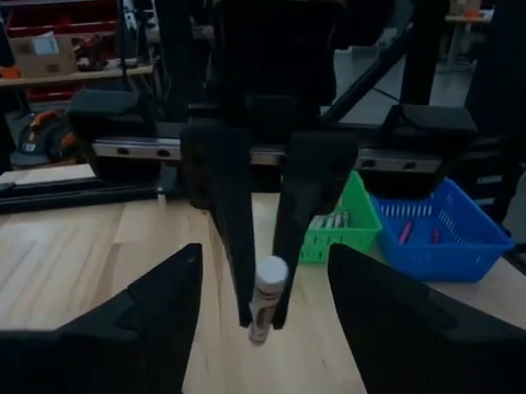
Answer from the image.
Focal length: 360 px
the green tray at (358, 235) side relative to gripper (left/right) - right
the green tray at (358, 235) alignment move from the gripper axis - 5 in right / 4 in down
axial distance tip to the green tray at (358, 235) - 10 in
